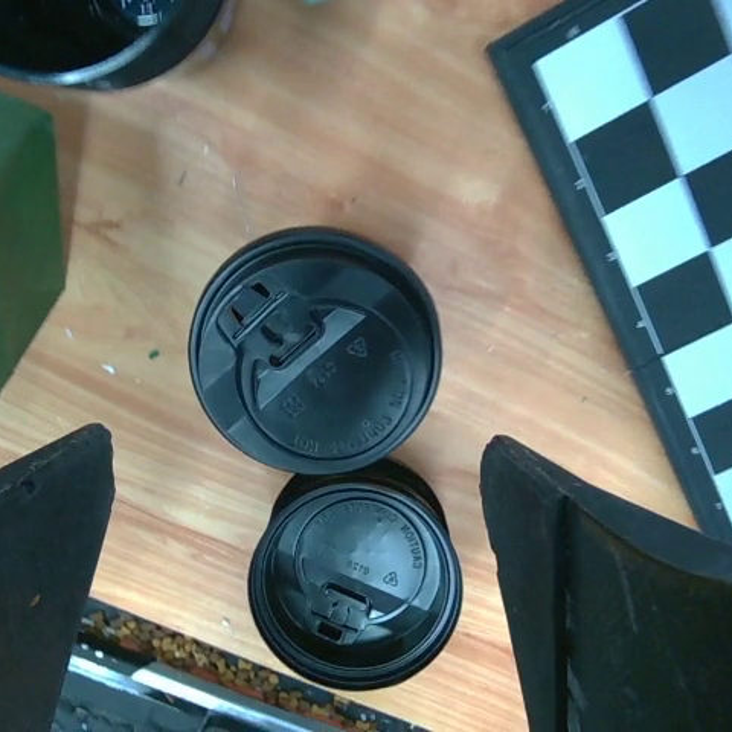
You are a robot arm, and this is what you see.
Query: To grasp the black plastic lid @ (316,327), what opening width is needed in millimeters? Leave out the unit.
Result: 88
Query: How far do you reckon the black plastic lid @ (316,327) is from the black cup @ (34,49) in millimeters? Leave out the unit.
Result: 126
